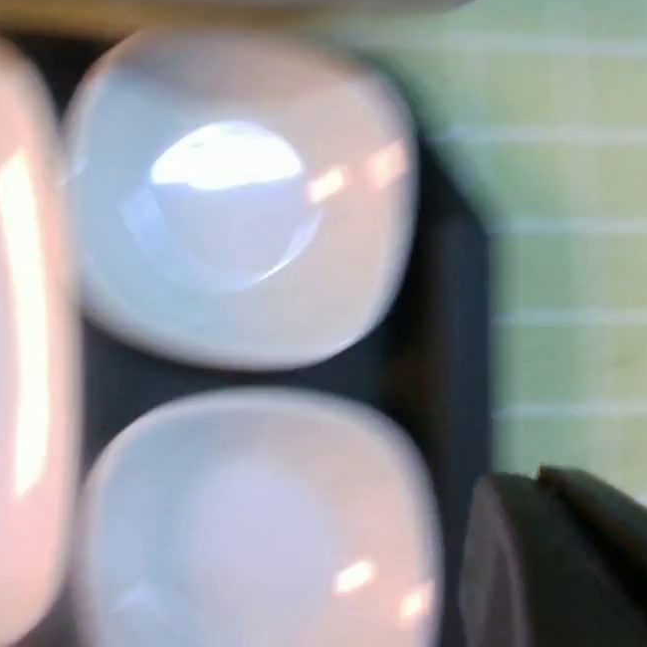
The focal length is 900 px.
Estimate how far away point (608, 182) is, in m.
0.347
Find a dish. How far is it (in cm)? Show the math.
Position in the image: (261, 524)
Endpoints: (81, 517), (437, 517)
Size in the image = 437 - 81 = 356 px
Physical size ≈ 12.8 cm
Distance from the camera = focal length × physical size / size in the image = 900 × 12.8 / 356 = 32.4 cm
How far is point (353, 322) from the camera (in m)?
0.326
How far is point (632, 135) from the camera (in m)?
0.349
